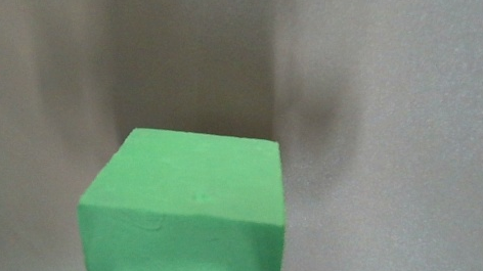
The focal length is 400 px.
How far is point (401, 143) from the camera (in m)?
0.16
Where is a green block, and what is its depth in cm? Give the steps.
Location: (182, 217)
Edge pixels: (82, 240), (280, 259)
Size in pixels = sqrt((280 - 82)^2 + (259 - 240)^2) = 199 px
True size ≈ 5.9 cm
Depth = focal length * true size / size in pixels = 400 * 5.9 / 199 = 11.9 cm
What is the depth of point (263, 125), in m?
0.17
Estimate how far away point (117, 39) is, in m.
0.18
